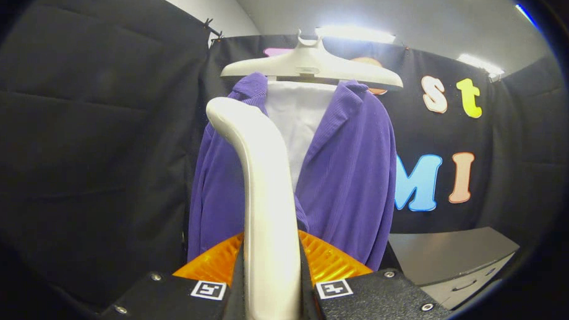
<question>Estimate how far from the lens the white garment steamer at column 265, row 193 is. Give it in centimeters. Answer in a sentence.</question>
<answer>From the viewpoint of this photo, the white garment steamer at column 265, row 193 is 11.4 centimeters away.</answer>
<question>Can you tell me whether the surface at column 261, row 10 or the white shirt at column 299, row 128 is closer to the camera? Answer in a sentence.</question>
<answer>From the camera's viewpoint, the closer of the surface at column 261, row 10 and the white shirt at column 299, row 128 is the white shirt at column 299, row 128.</answer>
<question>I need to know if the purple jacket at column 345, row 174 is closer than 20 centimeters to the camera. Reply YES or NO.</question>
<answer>NO.</answer>
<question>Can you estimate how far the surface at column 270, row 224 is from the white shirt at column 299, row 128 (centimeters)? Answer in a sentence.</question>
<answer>In the real scene, the white shirt at column 299, row 128 and the surface at column 270, row 224 are separated by 25.0 centimeters, point to point.</answer>
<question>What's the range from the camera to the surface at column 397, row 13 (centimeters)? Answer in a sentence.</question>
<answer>As far as I can tell, the surface at column 397, row 13 is 161.0 centimeters from the camera.</answer>
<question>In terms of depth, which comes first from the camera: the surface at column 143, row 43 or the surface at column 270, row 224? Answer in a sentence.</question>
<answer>In the depth comparison of the surface at column 143, row 43 and the surface at column 270, row 224, the closer one is the surface at column 270, row 224.</answer>
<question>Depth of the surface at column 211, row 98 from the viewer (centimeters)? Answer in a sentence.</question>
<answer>As far as I can tell, the surface at column 211, row 98 is 88.2 centimeters from the camera.</answer>
